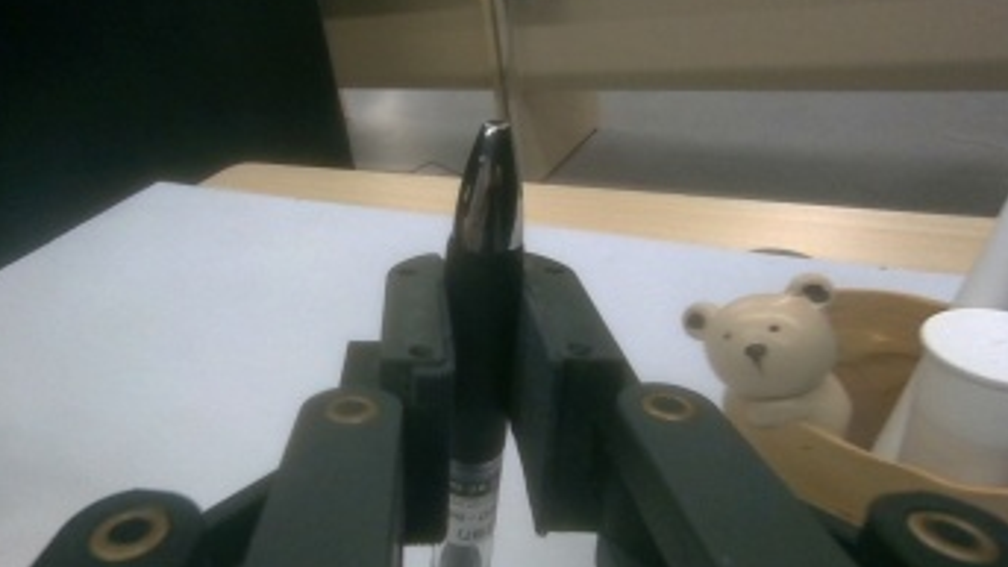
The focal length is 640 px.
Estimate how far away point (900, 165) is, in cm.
162.7
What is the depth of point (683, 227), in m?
0.407
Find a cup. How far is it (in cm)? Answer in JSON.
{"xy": [977, 415], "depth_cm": 13.1}
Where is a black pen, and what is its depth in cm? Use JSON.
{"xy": [486, 242], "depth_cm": 9.0}
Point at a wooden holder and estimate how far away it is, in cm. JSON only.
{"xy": [830, 468], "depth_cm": 14.8}
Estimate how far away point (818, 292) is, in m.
0.147
